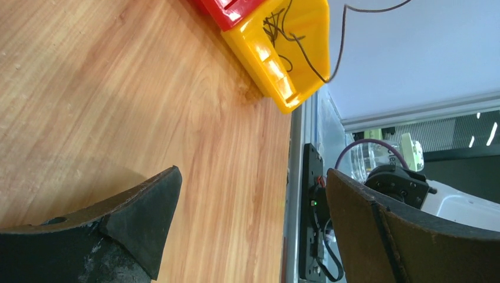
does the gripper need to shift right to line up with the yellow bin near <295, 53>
Yes
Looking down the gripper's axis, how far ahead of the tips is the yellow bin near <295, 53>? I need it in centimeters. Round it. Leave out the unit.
22
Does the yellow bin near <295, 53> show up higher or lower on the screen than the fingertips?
Higher
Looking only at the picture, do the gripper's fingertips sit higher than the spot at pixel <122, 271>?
Yes
